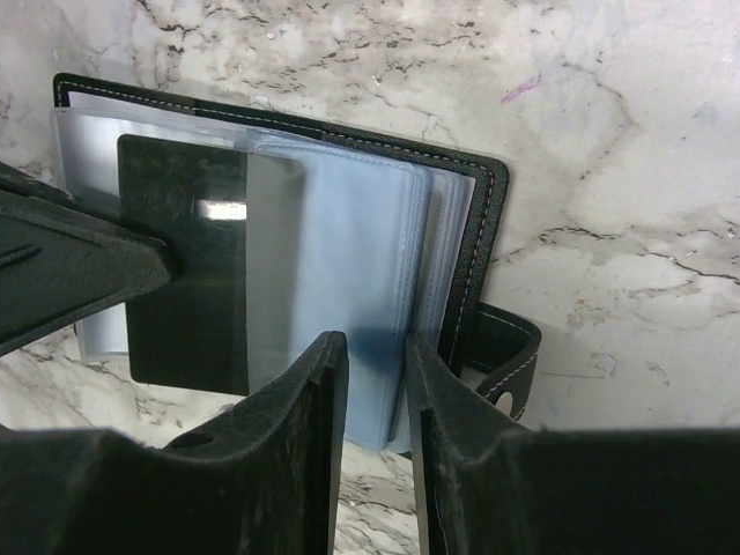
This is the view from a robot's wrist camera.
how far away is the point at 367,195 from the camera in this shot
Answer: Looks like 0.138m.
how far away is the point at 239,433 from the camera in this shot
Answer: Looks like 0.077m.
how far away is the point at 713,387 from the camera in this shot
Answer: Looks like 0.124m.
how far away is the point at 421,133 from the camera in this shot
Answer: Looks like 0.141m.
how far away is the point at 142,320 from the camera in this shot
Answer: Looks like 0.175m.
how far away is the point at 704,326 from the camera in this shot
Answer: Looks like 0.121m.
